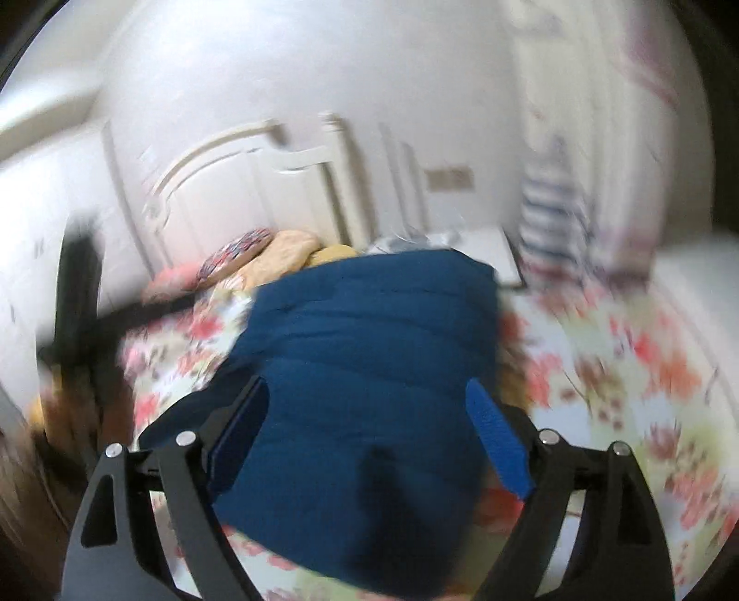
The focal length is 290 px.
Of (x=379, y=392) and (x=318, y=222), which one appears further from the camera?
(x=318, y=222)

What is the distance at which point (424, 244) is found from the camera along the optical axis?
39.38 inches

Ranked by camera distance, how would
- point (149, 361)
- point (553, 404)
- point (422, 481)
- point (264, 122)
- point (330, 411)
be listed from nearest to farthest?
point (422, 481)
point (330, 411)
point (553, 404)
point (149, 361)
point (264, 122)

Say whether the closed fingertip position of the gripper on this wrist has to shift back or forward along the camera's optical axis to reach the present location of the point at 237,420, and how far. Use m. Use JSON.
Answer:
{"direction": "back", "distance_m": 0.046}

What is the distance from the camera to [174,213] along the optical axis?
1.42m

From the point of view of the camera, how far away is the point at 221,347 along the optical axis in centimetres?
46.4

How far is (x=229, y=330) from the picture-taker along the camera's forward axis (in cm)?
50.9

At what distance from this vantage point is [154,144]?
3.990ft

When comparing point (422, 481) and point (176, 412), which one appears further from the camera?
point (176, 412)

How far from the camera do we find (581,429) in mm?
190

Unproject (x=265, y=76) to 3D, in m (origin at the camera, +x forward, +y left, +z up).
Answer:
(0.888, 0.449, 0.993)

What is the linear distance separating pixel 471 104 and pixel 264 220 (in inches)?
40.82

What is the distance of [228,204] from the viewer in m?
1.27

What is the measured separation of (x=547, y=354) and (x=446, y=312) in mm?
155

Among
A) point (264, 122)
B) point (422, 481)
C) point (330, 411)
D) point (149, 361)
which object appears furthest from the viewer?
point (264, 122)

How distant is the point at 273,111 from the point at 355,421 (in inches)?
50.76

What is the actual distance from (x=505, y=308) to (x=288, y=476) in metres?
0.35

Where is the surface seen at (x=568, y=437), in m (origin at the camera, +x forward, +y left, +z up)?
(0.190, -0.180, -0.120)

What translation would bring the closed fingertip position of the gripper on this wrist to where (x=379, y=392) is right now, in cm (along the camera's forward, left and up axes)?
(4.5, -0.6, -1.9)

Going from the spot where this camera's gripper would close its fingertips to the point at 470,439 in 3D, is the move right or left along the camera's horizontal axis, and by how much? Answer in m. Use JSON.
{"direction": "right", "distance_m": 0.061}

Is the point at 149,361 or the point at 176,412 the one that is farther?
the point at 149,361

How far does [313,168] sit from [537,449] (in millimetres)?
1180

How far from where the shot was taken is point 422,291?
0.859 ft

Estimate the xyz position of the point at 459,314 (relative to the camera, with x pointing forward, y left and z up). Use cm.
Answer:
(23.9, -7.8, -0.9)

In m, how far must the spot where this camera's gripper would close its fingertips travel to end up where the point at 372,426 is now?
0.04

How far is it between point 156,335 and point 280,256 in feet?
2.06

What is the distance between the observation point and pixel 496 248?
869 mm
